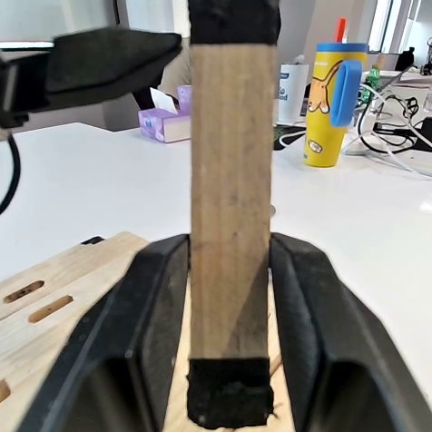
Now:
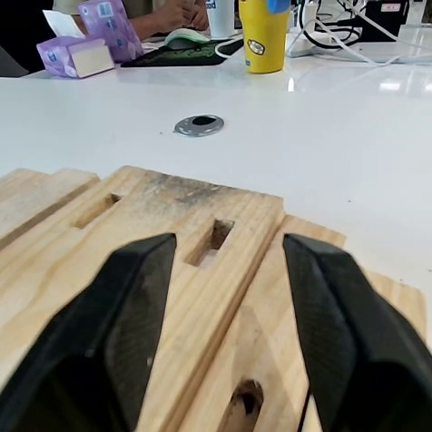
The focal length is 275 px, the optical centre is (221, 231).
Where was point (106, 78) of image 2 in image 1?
[185, 145]
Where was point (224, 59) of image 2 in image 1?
[285, 147]
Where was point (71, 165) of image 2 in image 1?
[150, 222]
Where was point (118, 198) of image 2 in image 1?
hidden
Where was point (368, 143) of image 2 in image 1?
[400, 256]
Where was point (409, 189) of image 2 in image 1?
[430, 309]
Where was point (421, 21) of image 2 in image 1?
out of view
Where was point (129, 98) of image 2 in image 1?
hidden
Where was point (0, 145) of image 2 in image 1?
[98, 192]
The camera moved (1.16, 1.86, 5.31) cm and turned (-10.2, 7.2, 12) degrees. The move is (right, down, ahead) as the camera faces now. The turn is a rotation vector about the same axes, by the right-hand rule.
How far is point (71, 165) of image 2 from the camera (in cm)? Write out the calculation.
Same point in image 1: (150, 222)
Lens distortion: small
Corrected for the turn = (150, 222) rotated by (10.2, -7.2, -12) degrees = (105, 191)
Parallax in x = 105 - 71 = 34 px
Pixels from centre = 105 - 221 = -116 px
Depth = (focal length * move right - pixels from centre * move ahead) / parallax = (275 * 1.16 - (-116) * 5.31) / 34 = (319 - (-615.96)) / 34 = 934.96 / 34 = 27.5 cm
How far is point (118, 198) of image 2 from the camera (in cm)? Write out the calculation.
Same point in image 1: hidden, so can't triangulate
Estimated depth ≈ 18.7 cm
